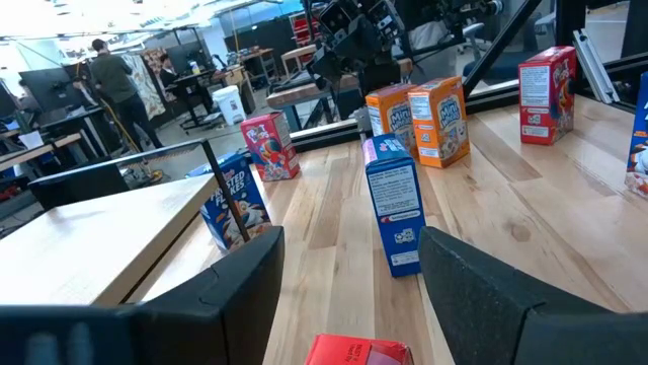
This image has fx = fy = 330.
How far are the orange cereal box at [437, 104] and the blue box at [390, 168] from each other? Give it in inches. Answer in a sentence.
The distance is about 9.6 inches.
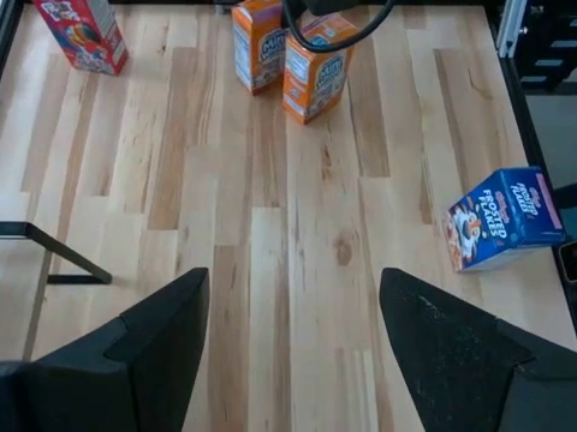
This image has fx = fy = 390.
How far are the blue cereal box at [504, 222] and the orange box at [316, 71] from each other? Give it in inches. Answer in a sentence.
The distance is about 9.9 inches.
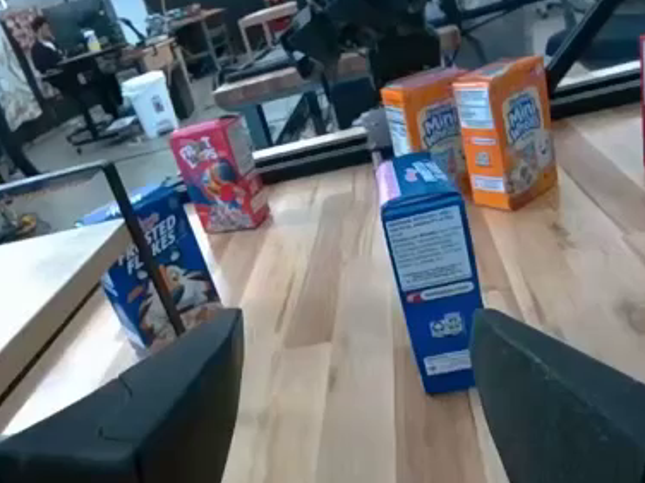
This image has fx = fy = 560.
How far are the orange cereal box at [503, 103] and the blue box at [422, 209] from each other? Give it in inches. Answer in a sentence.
The distance is about 9.6 inches.
